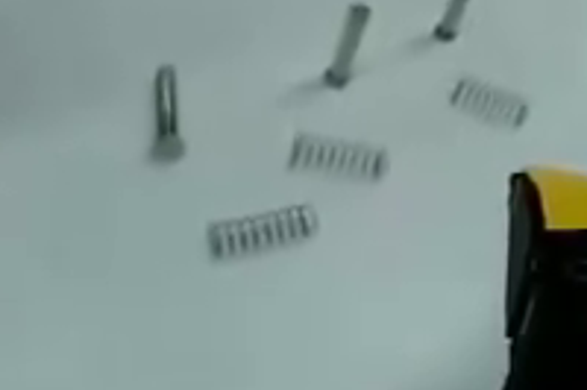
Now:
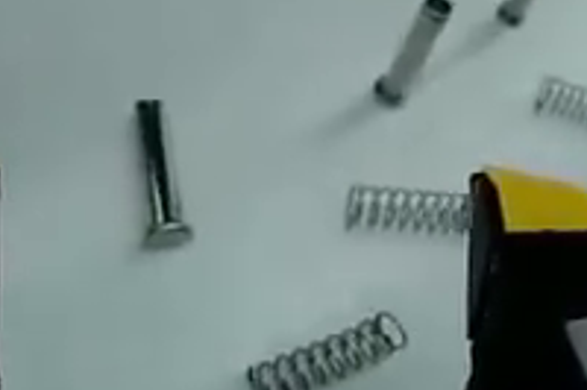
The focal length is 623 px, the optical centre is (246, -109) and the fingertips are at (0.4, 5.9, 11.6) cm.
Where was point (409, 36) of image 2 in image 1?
[343, 35]
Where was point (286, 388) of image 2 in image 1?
[234, 250]
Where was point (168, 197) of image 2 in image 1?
[173, 124]
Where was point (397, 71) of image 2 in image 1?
[340, 63]
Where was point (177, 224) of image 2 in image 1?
[176, 138]
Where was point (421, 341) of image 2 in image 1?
[333, 237]
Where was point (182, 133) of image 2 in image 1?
[186, 88]
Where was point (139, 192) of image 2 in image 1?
[151, 123]
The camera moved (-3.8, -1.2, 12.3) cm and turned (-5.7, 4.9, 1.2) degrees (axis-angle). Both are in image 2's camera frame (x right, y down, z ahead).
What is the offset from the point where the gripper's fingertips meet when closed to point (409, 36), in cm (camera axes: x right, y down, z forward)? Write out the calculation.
In image 1: (343, 35)
Lens distortion: small
Without the rotation = (343, 35) rotated by (5.7, -4.9, -1.2) degrees = (290, -32)
Parallax in x = 290 - 409 = -119 px
Pixels from centre = 290 - 246 = 44 px
Depth = (focal length * move right - pixels from centre * move ahead) / parallax = (623 * (-3.8) - 44 * 12.3) / (-119) = (-2367.4 - 541.2) / (-119) = -2908.6 / (-119) = 24.4 cm
Right of the camera: about 6.7 cm
Down from the camera: about 6.0 cm
Offset = (right, down, depth) - fingertips = (6.7, 6.0, 24.4) - (0.4, 5.9, 11.6) = (6.3, 0.1, 12.8) cm
Is that point where the fingertips would close? no
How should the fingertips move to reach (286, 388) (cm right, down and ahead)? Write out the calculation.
In image 1: (234, 250)
Lens distortion: too large to triangulate
Depth by eye: about 15.2 cm
Right of the camera: about 1.3 cm
Down from the camera: about 15.9 cm
Offset = (right, down, depth) - fingertips = (1.3, 15.9, 15.2) - (0.4, 5.9, 11.6) = (0.9, 10.0, 3.6) cm
Is that point where the fingertips would close? no
